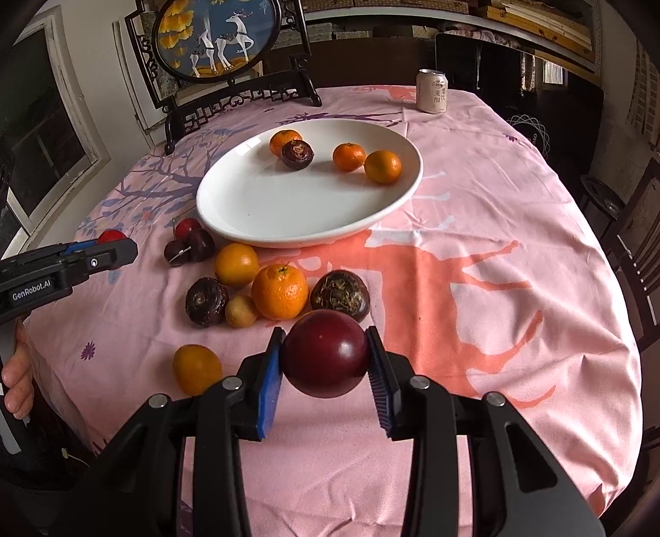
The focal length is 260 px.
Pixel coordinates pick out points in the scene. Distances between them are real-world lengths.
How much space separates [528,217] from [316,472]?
11.53 inches

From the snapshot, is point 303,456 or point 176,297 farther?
point 176,297

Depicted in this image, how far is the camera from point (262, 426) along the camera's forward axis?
62 mm

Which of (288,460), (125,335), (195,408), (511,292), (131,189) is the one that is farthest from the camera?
(131,189)

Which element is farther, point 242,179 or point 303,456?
point 242,179

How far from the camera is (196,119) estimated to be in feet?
1.672

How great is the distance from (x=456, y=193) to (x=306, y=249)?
172 mm

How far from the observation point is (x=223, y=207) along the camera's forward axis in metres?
0.266

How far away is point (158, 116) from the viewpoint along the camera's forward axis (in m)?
1.105

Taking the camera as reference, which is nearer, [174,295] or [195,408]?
[195,408]

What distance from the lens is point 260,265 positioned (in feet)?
0.726

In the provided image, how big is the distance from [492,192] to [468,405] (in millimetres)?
260

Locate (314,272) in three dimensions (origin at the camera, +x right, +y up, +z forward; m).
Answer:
(-0.012, -0.003, 0.212)

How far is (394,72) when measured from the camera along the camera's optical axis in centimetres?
89.5

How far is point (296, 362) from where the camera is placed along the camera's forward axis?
0.324 ft

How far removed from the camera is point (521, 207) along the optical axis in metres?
0.221

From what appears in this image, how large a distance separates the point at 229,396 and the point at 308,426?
90 millimetres

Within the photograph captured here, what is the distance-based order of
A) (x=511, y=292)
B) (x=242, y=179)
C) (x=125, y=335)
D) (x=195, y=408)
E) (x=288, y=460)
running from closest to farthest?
(x=195, y=408) < (x=288, y=460) < (x=511, y=292) < (x=125, y=335) < (x=242, y=179)

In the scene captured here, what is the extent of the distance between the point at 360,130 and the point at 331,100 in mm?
290

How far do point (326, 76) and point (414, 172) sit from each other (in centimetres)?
111.2

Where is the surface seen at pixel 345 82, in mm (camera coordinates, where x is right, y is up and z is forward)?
(78, 871, 989)

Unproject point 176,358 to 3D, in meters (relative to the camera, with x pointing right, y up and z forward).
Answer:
(-0.101, -0.060, 0.142)

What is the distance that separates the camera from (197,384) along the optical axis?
13.6cm
